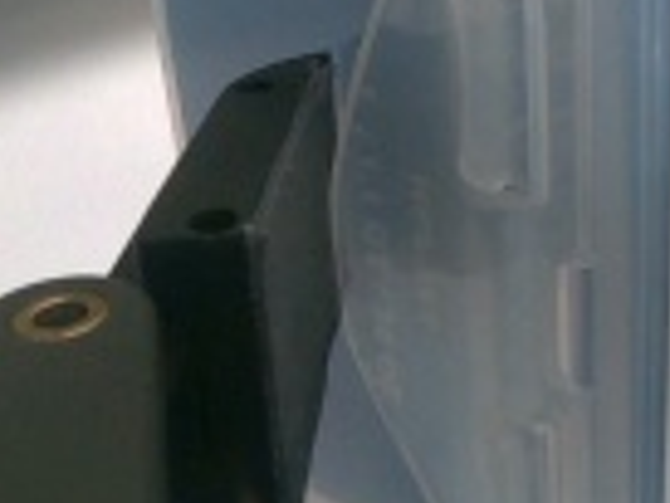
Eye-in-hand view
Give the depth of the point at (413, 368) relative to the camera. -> ~0.150 meters
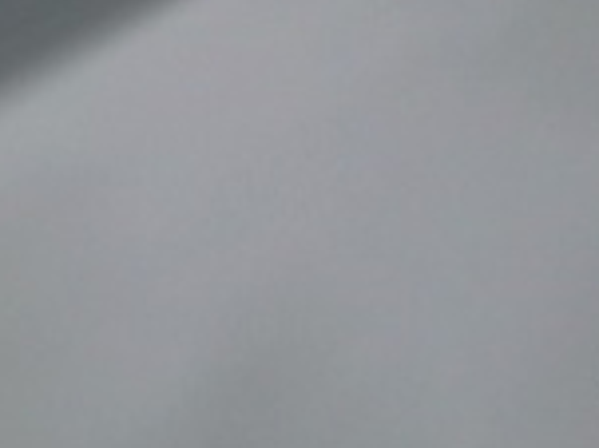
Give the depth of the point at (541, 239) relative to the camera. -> ~0.232 meters
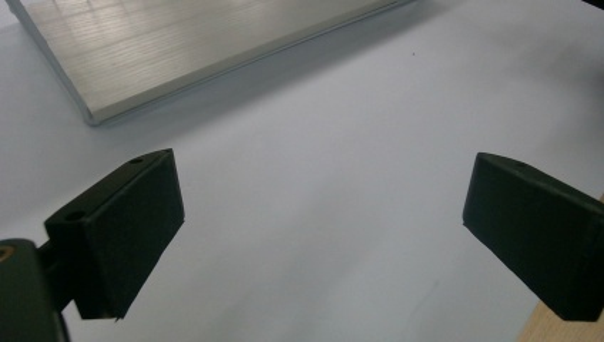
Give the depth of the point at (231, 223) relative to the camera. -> ~0.181 meters
